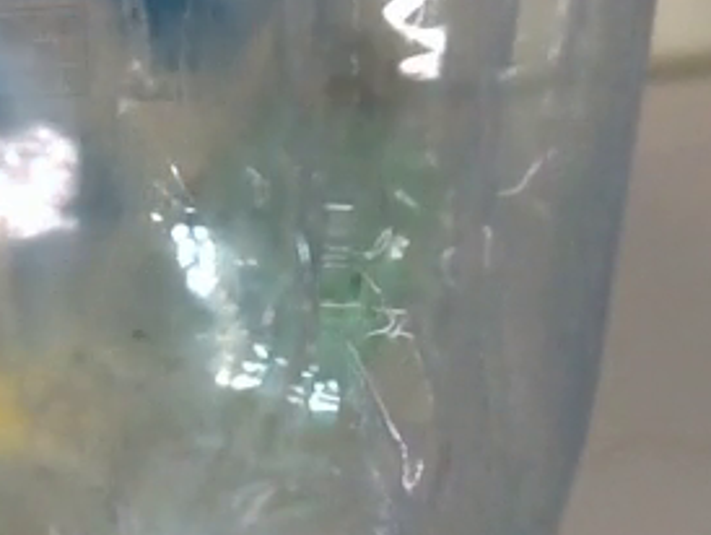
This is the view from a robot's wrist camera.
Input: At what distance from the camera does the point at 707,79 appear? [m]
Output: 0.778m
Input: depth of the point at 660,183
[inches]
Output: 29.0in
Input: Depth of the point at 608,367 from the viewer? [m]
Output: 0.655m
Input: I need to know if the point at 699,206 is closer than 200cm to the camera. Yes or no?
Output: yes
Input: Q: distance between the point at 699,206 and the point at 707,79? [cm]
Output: 12.5cm
